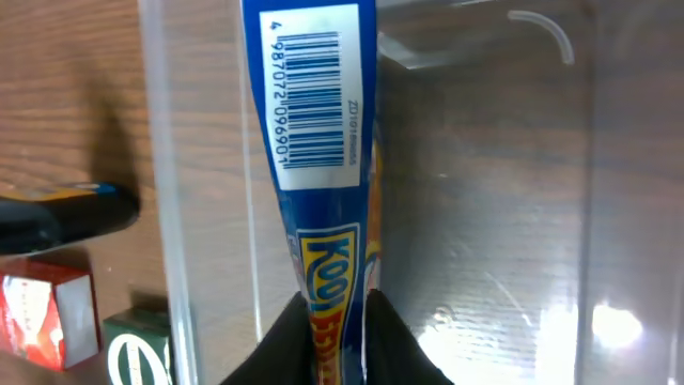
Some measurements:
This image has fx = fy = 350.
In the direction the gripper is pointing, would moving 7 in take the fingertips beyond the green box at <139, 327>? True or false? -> True
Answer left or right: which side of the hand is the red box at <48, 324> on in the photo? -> Left
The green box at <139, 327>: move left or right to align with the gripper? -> Right
